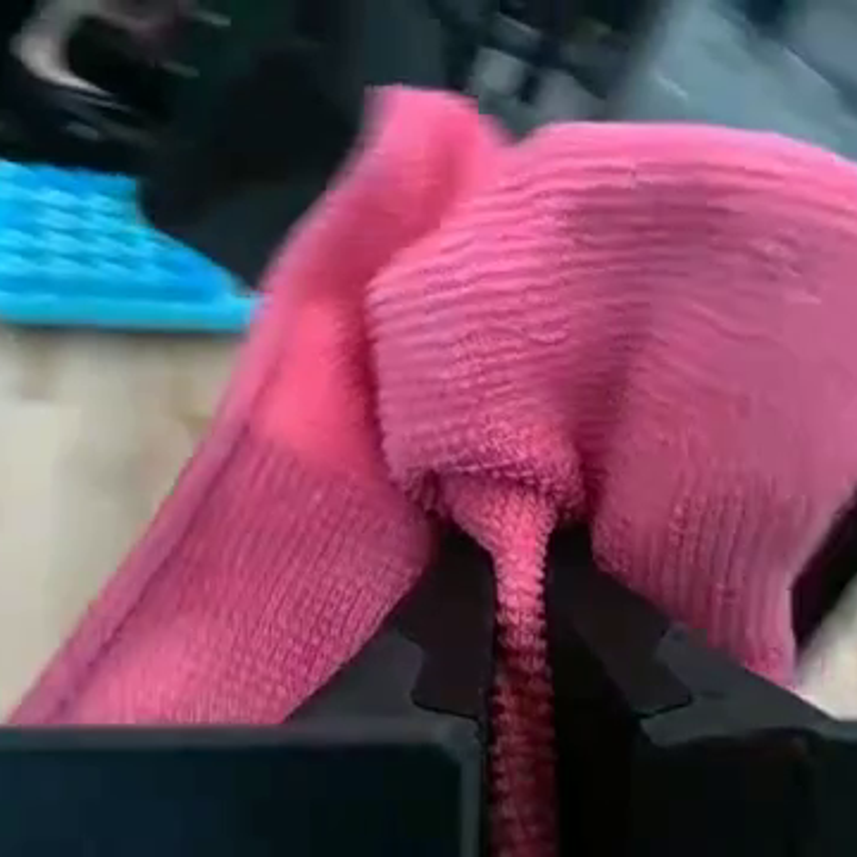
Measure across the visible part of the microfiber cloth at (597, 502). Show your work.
True size ~ 7.2 cm
Edges: (246, 348), (789, 587)
Size in the image = sqrt((789 - 246)**2 + (587 - 348)**2) = 593 px
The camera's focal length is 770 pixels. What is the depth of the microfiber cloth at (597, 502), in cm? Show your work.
Depth = focal length * true size / size in the image = 770 * 7.2 / 593 = 9.3 cm
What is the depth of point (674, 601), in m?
0.092
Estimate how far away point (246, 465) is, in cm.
9.4
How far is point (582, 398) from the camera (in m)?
0.093
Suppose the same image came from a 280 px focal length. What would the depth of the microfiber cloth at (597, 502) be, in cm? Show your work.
Depth = focal length * true size / size in the image = 280 * 7.2 / 593 = 3.4 cm
